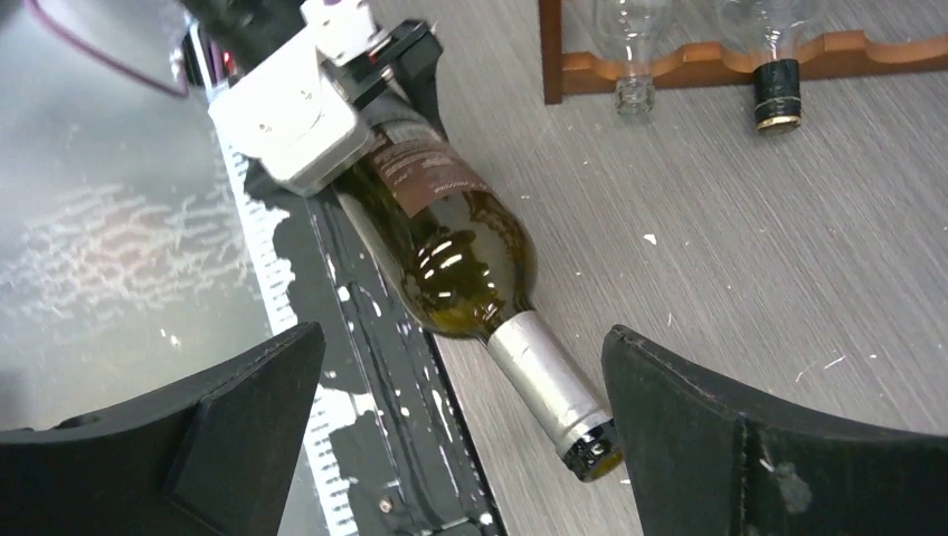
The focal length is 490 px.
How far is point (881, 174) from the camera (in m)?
0.358
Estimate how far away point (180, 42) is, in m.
0.513
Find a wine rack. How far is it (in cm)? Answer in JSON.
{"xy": [841, 55], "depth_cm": 34.8}
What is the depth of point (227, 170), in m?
0.467
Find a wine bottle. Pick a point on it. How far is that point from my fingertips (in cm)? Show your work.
Where the fingertips would meet: pixel (458, 332), depth ≈ 14.9 cm
Wine bottle: pixel (448, 245), depth ≈ 22.1 cm
Forward = object depth - fingertip depth = 22.1 - 14.9 = 7.2 cm
Right of the fingertips ≈ -0.6 cm
Down from the fingertips ≈ -3.1 cm
Total distance = √(forward² + right² + down²) = √(7.2² + (-0.6)² + (-3.1)²) = 7.9 cm
